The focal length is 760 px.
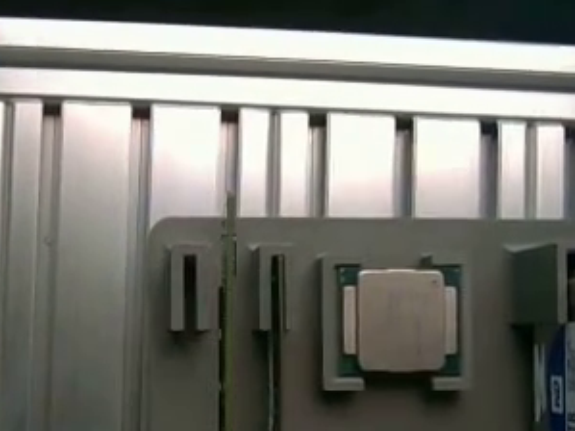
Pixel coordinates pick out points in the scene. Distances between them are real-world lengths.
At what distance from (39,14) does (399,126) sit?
0.97 metres

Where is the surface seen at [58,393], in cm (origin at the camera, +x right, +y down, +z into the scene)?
(-10.0, 7.7, 31.6)

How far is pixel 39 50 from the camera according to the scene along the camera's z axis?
337mm

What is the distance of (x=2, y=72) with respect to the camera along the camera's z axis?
33.3 cm

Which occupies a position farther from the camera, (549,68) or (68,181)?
(549,68)

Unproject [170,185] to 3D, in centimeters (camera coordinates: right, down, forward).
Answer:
(-5.3, -1.3, 33.9)

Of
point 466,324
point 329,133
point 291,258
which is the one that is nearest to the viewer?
point 291,258

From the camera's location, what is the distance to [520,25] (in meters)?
1.34

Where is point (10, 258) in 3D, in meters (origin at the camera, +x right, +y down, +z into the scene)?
(-0.122, 0.019, 0.322)

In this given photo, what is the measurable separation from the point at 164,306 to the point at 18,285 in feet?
0.21

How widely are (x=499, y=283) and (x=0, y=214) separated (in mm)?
224

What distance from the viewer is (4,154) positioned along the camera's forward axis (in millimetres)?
330

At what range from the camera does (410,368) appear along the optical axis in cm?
32.3

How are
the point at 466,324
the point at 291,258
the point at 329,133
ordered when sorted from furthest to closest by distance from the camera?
the point at 329,133
the point at 466,324
the point at 291,258

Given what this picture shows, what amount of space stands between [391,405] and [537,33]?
3.724 ft

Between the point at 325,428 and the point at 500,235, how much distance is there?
0.12 metres

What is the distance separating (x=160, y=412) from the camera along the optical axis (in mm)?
317

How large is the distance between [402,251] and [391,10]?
102.0 centimetres

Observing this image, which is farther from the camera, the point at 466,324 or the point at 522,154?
the point at 522,154

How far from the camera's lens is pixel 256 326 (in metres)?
0.31

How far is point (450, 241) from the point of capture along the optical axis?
13.77 inches

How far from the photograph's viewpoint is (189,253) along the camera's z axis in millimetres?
307

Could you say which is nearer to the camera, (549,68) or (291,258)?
(291,258)
